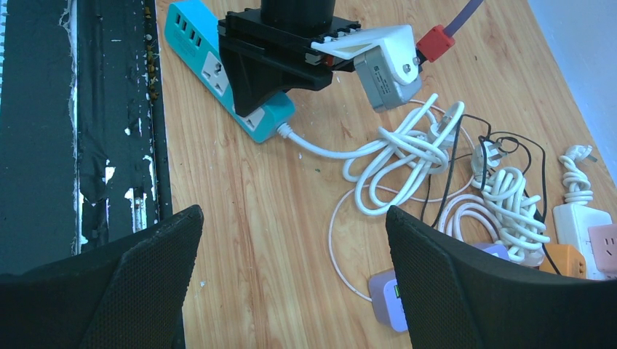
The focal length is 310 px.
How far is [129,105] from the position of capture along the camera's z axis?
0.307 metres

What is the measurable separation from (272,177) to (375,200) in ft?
0.390

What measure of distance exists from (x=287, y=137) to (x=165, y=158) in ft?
0.421

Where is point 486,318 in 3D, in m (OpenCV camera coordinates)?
(0.039, 0.031, 0.066)

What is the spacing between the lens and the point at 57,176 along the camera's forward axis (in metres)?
0.264

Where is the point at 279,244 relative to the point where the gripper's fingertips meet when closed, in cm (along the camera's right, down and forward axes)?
(-2.0, 5.2, 16.3)

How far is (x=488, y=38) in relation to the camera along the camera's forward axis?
55.1cm

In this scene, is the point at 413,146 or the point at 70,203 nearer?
the point at 70,203

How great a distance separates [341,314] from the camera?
31.0 cm

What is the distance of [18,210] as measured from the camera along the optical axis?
24.8 centimetres

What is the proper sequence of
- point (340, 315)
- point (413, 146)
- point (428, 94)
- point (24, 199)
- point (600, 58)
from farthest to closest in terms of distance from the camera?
point (600, 58), point (428, 94), point (413, 146), point (340, 315), point (24, 199)

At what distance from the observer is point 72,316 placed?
0.217ft

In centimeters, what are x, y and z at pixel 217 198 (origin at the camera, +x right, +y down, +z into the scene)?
(-8.7, 2.5, 30.7)

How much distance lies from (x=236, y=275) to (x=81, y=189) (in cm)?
15.5

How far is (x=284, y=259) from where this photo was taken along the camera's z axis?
0.309 m

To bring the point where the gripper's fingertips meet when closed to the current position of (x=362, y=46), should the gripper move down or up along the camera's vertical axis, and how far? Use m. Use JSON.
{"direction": "up", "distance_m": 0.099}

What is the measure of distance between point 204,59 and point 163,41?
0.227 ft

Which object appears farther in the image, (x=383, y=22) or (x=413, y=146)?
(x=383, y=22)

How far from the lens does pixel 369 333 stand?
0.313 meters

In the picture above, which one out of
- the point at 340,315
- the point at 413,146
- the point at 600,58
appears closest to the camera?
the point at 340,315

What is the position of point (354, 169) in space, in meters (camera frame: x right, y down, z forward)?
(0.058, -0.004, 0.370)

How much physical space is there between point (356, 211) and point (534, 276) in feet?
0.939

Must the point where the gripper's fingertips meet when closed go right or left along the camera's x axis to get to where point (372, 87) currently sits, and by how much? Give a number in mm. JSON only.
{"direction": "right", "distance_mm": 51}

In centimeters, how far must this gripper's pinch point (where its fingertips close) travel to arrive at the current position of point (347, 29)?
16.3

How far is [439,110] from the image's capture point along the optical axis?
1.472 ft

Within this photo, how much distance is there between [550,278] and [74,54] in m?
0.389
